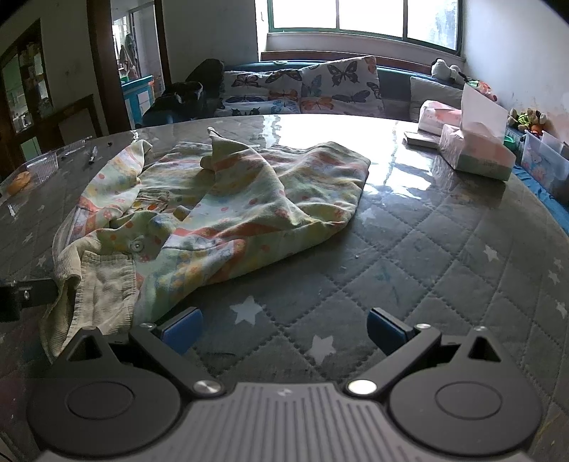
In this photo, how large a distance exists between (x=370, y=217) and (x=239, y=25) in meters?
2.17

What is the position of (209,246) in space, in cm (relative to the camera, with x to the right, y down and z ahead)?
(-6.2, -0.1, 21.3)

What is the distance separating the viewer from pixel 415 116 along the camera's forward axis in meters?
1.62

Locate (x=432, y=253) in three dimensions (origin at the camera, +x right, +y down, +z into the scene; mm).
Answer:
(136, 6, 218)

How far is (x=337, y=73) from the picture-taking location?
5.105 feet

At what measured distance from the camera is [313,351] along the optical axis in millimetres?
160

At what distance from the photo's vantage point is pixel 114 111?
2.11 meters

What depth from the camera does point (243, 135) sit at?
0.46m

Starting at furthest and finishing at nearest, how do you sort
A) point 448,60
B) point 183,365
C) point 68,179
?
point 448,60 > point 68,179 > point 183,365

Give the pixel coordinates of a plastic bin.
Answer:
[547, 160]

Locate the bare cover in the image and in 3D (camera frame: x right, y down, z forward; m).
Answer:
[444,249], at (0.153, 0.002, 0.222)

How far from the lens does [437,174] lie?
337 millimetres

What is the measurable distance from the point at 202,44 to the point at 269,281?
7.492ft

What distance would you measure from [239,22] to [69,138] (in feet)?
7.62

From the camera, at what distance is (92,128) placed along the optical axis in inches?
82.76

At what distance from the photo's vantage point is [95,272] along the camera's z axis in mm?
195

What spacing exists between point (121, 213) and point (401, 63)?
8.246 feet

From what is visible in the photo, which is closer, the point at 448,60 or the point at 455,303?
the point at 455,303

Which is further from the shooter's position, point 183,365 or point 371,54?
point 371,54
